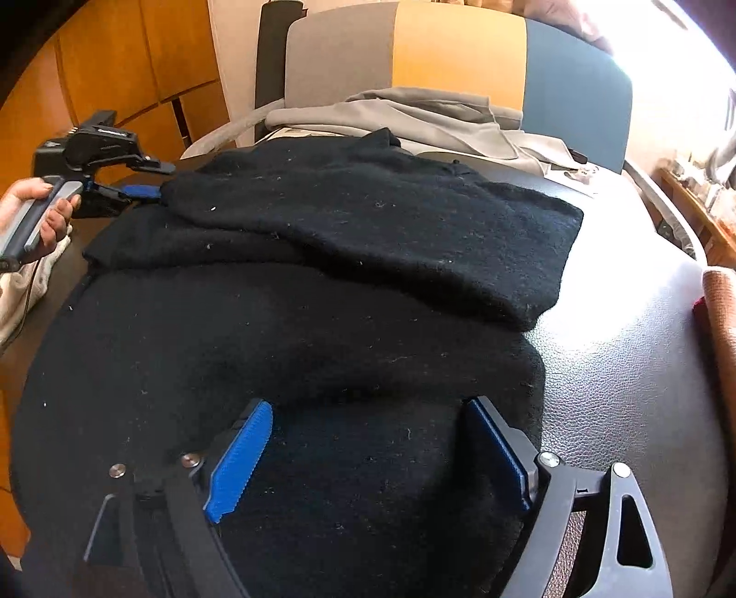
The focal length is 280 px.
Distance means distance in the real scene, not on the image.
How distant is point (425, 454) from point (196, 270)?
191mm

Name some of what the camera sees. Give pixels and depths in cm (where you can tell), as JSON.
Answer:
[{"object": "brown cloth", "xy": [722, 322]}, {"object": "grey garment", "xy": [414, 115], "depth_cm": 54.6}, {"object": "dark leather-like table", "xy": [621, 368]}, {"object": "black sweater", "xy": [368, 221], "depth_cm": 16.6}]

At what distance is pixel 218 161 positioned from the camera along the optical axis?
27.3 centimetres

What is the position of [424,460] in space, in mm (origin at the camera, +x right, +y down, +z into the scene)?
(23, 55, 101)

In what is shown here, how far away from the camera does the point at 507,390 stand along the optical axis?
116mm

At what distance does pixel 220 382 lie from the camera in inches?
5.04

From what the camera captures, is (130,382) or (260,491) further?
(130,382)

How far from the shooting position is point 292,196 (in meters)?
0.189

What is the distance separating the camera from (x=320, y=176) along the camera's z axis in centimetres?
19.7

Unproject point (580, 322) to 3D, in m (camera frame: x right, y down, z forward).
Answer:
(0.139, 0.000, 0.145)

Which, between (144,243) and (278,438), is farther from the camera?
(144,243)

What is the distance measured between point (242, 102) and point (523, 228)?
147.2 centimetres

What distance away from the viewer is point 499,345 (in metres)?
0.127

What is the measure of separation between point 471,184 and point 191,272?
0.747 feet

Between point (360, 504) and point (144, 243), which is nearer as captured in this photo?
point (360, 504)

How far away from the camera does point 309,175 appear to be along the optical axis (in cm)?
20.1

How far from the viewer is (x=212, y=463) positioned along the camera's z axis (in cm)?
6.7

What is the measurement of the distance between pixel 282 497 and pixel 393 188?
0.637ft
